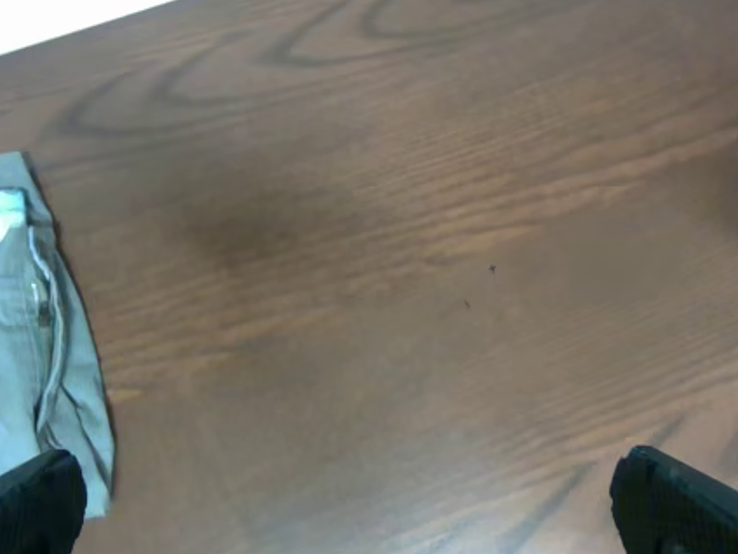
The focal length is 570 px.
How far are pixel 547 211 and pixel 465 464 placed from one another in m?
0.220

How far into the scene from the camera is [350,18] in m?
0.545

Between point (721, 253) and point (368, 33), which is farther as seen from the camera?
point (368, 33)

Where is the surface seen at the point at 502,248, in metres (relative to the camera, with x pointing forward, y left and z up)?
(0.472, -0.110, 0.024)

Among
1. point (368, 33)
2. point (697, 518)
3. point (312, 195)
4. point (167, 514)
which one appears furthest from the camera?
point (368, 33)

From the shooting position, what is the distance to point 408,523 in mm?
399

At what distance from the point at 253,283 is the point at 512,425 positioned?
8.98 inches

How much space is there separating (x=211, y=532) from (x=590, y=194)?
0.405 m

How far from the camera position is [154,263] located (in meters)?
0.453

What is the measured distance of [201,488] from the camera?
1.310ft

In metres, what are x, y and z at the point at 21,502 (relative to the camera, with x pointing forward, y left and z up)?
(0.077, 0.049, -0.032)

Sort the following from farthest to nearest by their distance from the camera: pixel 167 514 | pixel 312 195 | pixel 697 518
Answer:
1. pixel 312 195
2. pixel 167 514
3. pixel 697 518

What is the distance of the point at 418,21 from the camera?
548 mm

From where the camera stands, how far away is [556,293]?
18.18 inches

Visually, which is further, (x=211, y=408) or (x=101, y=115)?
(x=101, y=115)

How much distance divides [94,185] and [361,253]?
0.771 feet

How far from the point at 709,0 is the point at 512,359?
17.01 inches

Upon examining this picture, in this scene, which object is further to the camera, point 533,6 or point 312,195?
point 533,6

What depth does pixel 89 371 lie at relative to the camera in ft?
1.347

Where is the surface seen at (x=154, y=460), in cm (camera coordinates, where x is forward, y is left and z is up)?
(40.4, 15.6, -13.3)

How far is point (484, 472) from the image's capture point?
41.3 cm

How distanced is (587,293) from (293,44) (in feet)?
1.140

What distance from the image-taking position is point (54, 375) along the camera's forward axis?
387 mm
